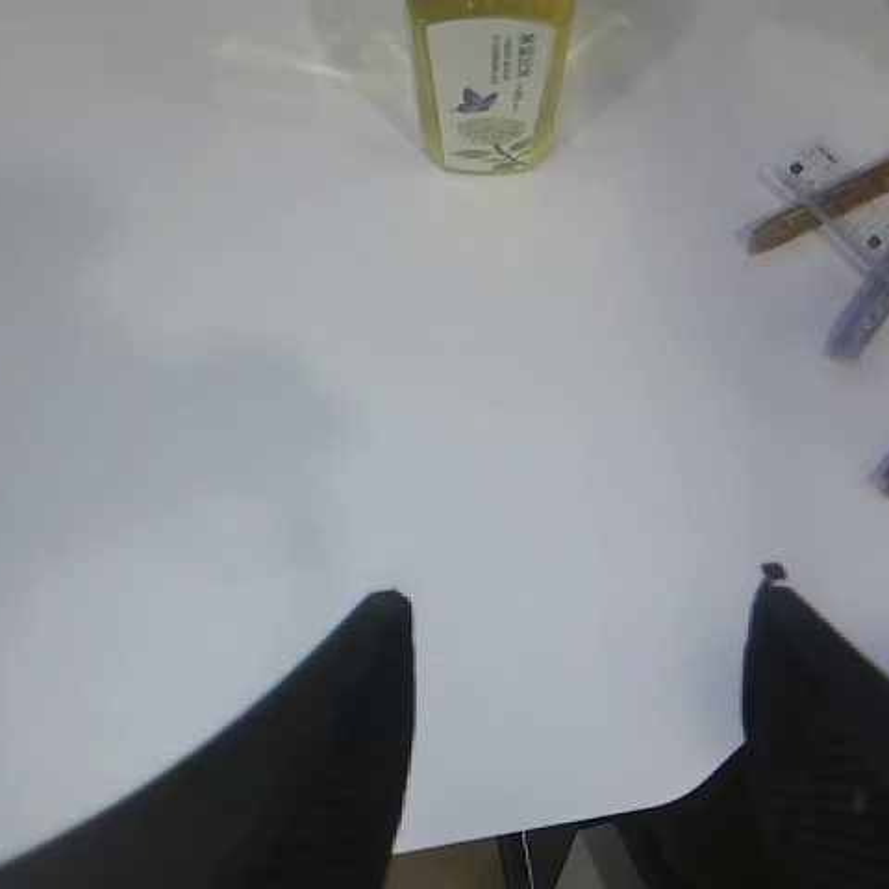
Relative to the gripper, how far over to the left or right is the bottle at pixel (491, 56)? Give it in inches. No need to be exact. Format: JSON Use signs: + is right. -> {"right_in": -1}
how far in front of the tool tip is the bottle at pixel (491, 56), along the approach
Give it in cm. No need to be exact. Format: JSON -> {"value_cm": 25}
